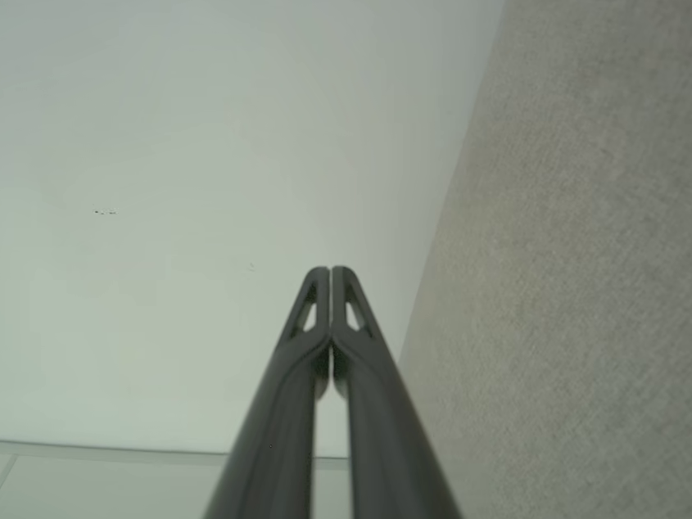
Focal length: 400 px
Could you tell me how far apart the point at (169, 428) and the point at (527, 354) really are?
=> About 90.5 cm
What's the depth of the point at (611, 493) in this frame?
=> About 17.1 cm
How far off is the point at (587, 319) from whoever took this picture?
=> About 18.8 cm
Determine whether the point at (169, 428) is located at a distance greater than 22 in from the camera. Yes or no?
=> Yes
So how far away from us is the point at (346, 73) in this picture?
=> About 54.6 cm
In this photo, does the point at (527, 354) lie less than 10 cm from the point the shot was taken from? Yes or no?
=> No
